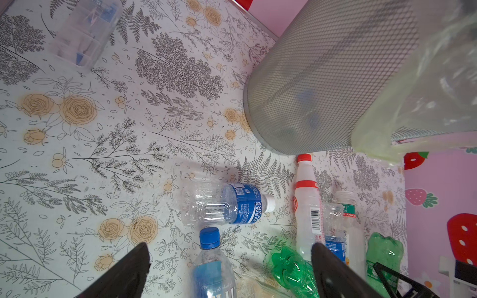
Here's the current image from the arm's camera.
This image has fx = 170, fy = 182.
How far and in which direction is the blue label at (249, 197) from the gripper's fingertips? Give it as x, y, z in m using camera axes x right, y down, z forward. (0.028, 0.009, 0.172)
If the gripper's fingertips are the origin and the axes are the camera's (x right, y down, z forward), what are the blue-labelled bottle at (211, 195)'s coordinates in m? (-0.036, 0.013, 0.203)
